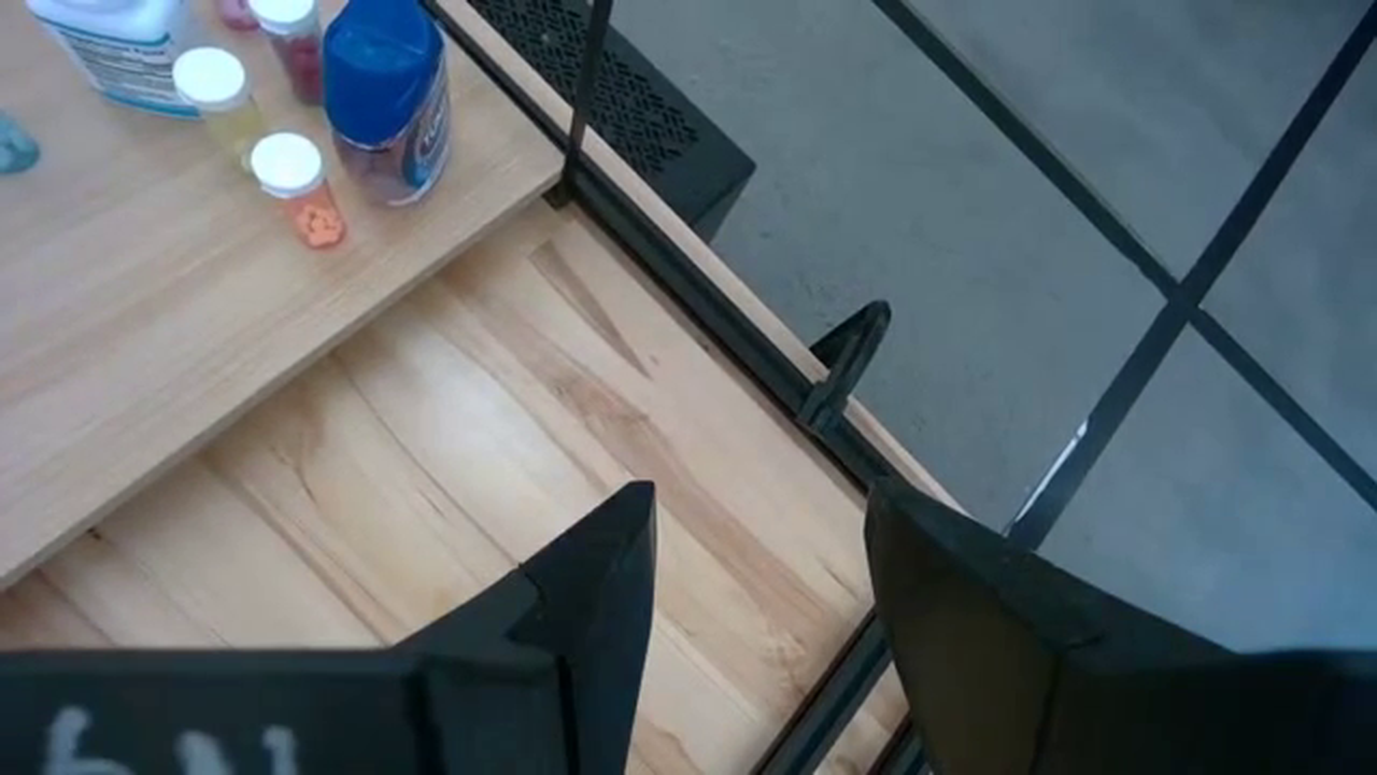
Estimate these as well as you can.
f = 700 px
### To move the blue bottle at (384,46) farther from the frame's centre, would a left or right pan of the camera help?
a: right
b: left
a: right

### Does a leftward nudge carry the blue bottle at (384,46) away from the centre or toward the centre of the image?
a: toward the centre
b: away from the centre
b: away from the centre

